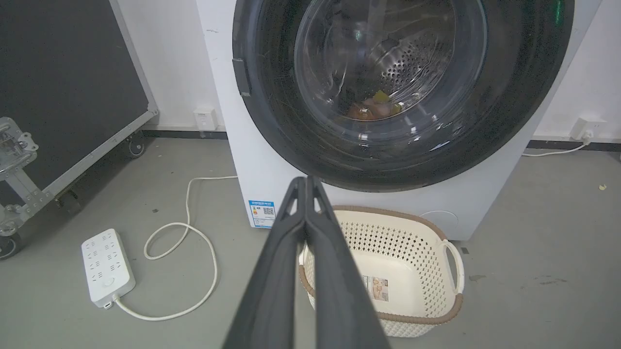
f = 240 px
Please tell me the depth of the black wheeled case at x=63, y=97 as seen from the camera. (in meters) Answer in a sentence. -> By my estimate, the black wheeled case at x=63, y=97 is 0.701 metres from the camera.
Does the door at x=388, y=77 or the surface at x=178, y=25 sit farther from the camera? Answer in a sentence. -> Of the door at x=388, y=77 and the surface at x=178, y=25, the more distant from the viewpoint is the surface at x=178, y=25.
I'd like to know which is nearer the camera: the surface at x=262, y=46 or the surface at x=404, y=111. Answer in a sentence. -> Of the surface at x=262, y=46 and the surface at x=404, y=111, the camera is closer to the surface at x=262, y=46.
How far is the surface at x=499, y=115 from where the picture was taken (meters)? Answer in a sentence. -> The estimated depth of the surface at x=499, y=115 from the camera is 0.386 metres.
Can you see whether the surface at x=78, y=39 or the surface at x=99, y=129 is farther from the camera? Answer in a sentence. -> Looking at the surface at x=78, y=39 and the surface at x=99, y=129, the one further back is the surface at x=99, y=129.
